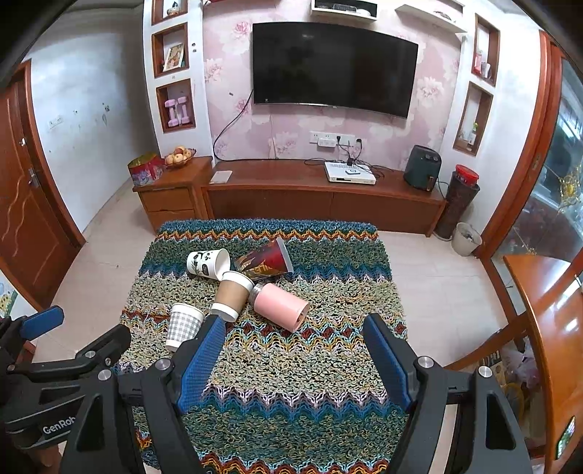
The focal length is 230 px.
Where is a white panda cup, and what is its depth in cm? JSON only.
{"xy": [209, 264], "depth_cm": 45.3}
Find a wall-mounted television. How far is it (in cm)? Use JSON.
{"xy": [355, 73], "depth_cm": 103.9}
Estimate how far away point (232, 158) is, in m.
1.59
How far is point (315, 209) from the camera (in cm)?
145.9
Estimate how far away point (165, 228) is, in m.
0.61
